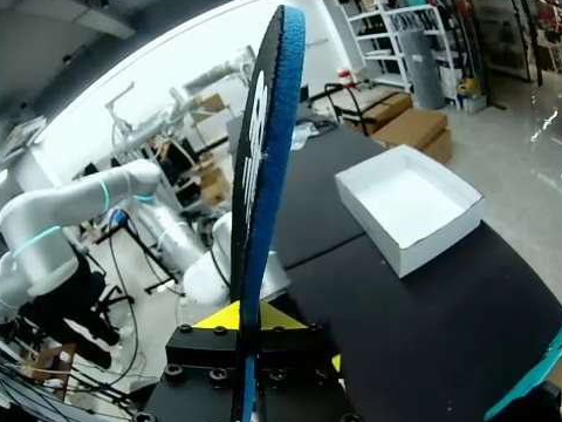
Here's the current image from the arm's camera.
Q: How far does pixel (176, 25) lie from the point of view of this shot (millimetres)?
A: 3193 millimetres.
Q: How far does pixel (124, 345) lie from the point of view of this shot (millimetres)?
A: 1564 millimetres.
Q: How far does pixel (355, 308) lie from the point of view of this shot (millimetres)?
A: 517 millimetres.
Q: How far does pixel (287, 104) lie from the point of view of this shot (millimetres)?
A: 59 millimetres.
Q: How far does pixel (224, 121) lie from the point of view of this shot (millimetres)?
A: 4325 millimetres.
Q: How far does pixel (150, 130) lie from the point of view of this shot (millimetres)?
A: 1537 millimetres.
